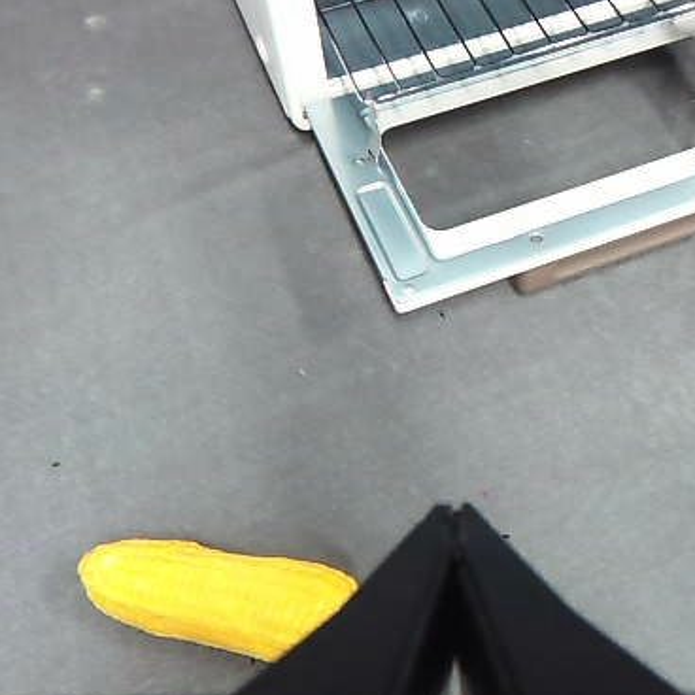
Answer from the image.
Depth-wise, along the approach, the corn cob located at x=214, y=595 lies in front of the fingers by 207 millimetres.
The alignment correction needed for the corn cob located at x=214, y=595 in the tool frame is 104 millimetres to the left and 155 millimetres down.
